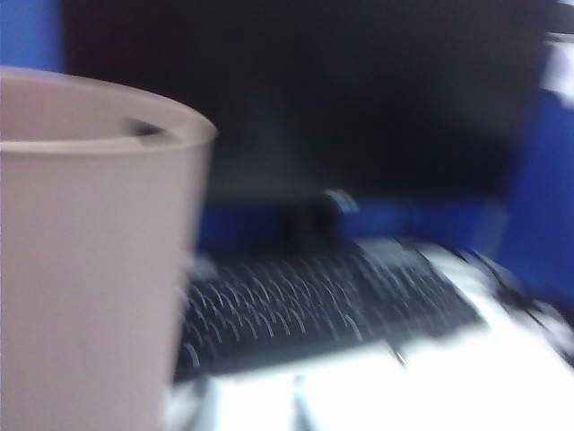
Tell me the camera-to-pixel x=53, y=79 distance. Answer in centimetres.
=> 30 cm.
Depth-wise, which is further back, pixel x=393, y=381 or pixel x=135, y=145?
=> Pixel x=393, y=381.
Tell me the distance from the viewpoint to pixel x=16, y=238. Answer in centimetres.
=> 14 cm.
